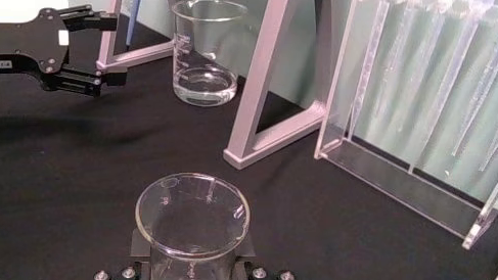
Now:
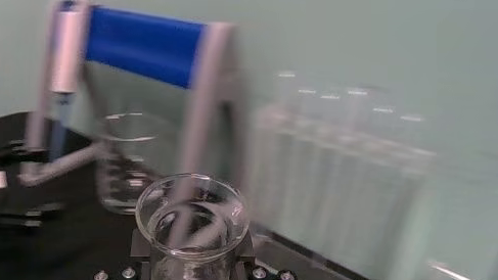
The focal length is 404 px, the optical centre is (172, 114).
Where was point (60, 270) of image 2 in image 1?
[125, 145]
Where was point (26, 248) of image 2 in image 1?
[94, 123]
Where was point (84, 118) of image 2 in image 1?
[162, 14]
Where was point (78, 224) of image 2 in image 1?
[147, 108]
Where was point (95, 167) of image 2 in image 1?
[170, 61]
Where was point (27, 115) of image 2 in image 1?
hidden
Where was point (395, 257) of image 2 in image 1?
out of view
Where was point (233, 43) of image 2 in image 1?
out of view
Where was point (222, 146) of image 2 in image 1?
[310, 38]
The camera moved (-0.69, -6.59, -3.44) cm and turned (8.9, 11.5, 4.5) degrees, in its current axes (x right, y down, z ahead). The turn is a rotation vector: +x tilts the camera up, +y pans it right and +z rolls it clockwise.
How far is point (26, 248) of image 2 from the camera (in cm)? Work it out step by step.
Same point in image 1: (94, 123)
Lens distortion: small
Corrected for the turn = (94, 123) rotated by (-8.9, -11.5, -4.5) degrees = (7, 199)
Parallax in y = 199 - 248 = -49 px
Pixels from centre = 199 - 114 = 85 px
Depth = (focal length · move down - pixels from centre · move ahead) / parallax = (404 · (-6.59) - 85 · (-3.44)) / (-49) = (-2662.36 - (-292.4)) / (-49) = -2369.96 / (-49) = 48.4 cm
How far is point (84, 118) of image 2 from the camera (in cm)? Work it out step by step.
Same point in image 1: (162, 14)
Lens distortion: small
Corrected for the turn = (162, 14) rotated by (-8.9, -11.5, -4.5) degrees = (75, 81)
Parallax in y = 81 - 118 = -37 px
Pixels from centre = 81 - 114 = -33 px
Depth = (focal length · move down - pixels from centre · move ahead) / parallax = (404 · (-6.59) - (-33) · (-3.44)) / (-37) = (-2662.36 - 113.52) / (-37) = -2775.88 / (-37) = 75.0 cm
